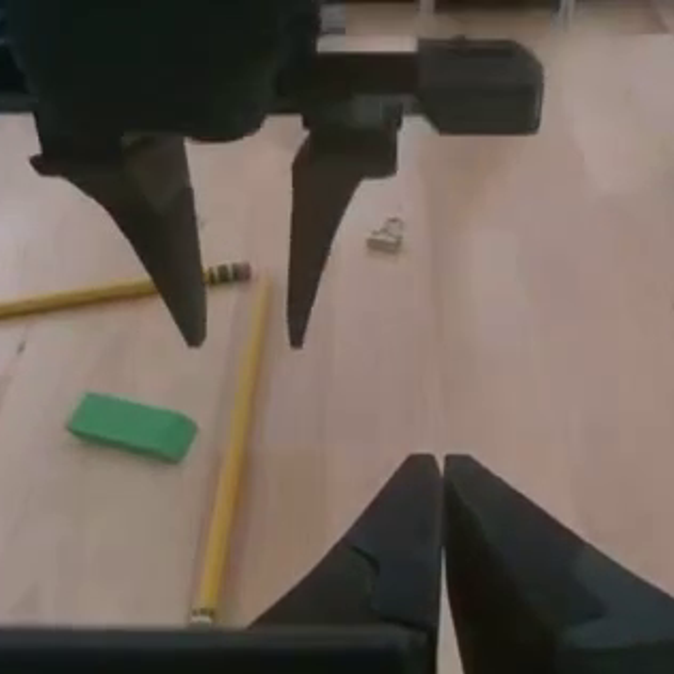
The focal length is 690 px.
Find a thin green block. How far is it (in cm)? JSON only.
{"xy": [116, 423], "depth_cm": 28.1}
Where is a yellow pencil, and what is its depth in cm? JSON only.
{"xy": [231, 274], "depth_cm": 34.0}
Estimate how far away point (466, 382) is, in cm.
29.9
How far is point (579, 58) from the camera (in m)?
0.475
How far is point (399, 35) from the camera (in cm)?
49.8
